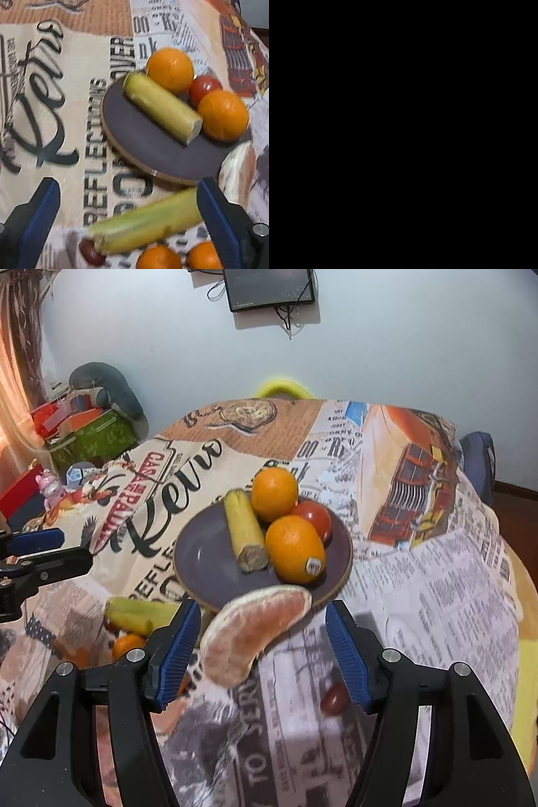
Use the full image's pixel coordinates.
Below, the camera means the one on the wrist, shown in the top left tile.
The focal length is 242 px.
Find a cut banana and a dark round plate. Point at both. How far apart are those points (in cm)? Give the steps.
Cut banana: pixel (161, 111), depth ≈ 27.3 cm
Dark round plate: pixel (149, 141), depth ≈ 27.0 cm
Difference across the image ≈ 3.6 cm
Depth difference = 27.3 - 27.0 = 0.3 cm
Distance = √(difference across the image² + depth difference²) = √(3.6² + 0.3²) = 3.6 cm
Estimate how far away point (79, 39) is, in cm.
39.9
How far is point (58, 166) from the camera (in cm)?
24.3
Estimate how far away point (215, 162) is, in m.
0.259
